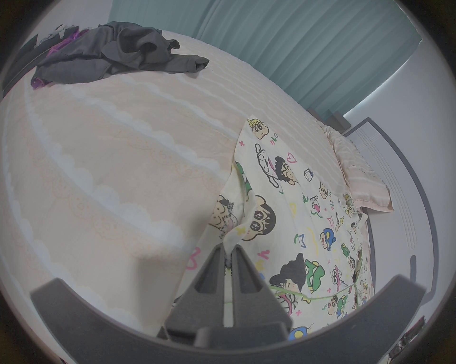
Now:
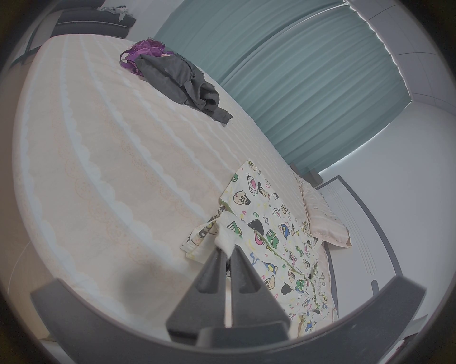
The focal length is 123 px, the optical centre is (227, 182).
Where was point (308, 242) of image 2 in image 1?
[353, 224]
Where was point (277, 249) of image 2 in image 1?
[315, 293]
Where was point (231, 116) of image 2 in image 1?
[205, 60]
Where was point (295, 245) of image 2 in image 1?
[341, 248]
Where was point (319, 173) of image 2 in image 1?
[344, 116]
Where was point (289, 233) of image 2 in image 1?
[334, 236]
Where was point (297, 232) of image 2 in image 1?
[342, 220]
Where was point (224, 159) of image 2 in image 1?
[184, 143]
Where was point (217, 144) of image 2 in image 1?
[168, 114]
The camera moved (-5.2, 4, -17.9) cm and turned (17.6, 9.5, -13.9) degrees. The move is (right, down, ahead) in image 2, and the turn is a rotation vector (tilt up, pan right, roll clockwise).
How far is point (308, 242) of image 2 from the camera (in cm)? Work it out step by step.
Match in image 1: (353, 224)
Lens distortion: too large to triangulate
Depth by eye ≈ 41.6 cm
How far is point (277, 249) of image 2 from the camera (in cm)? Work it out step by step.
Match in image 1: (315, 293)
Lens distortion: too large to triangulate
Depth by eye ≈ 24.3 cm
